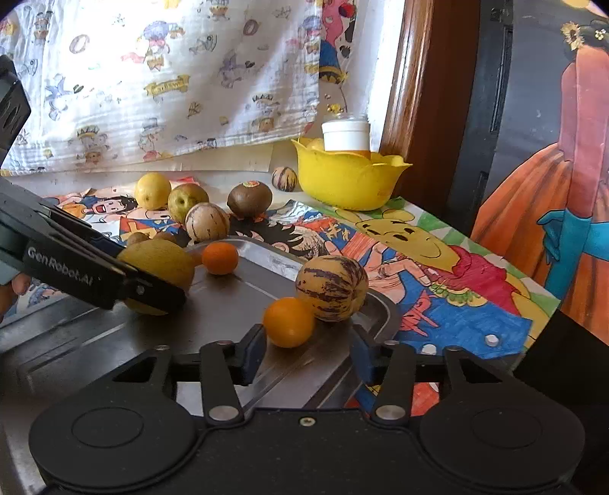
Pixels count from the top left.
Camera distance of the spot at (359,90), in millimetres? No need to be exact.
550
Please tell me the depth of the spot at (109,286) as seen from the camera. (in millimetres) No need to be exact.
106
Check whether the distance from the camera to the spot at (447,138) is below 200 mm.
no
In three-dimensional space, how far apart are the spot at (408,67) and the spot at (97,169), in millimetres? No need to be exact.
609
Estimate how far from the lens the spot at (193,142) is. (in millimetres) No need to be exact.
423
